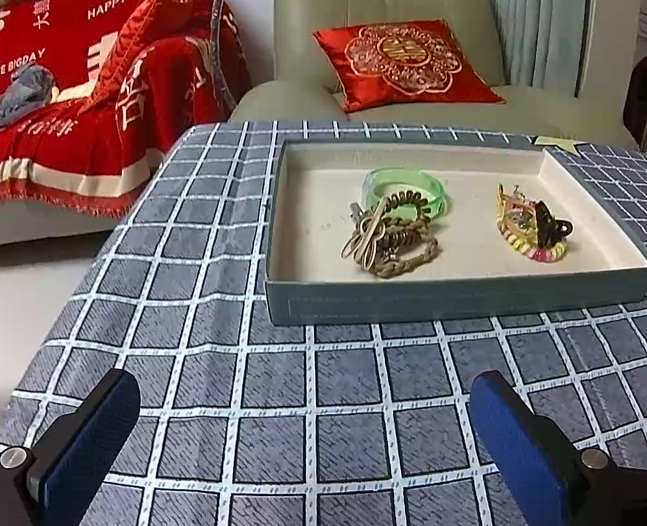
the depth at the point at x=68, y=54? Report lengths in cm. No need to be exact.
approximately 116 cm
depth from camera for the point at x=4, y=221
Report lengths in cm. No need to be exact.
approximately 93 cm
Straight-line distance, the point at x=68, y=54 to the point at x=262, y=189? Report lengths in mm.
approximately 1412 mm
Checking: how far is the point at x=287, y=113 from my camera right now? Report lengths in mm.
approximately 729 mm
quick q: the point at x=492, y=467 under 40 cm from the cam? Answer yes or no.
yes
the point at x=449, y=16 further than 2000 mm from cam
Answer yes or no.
no
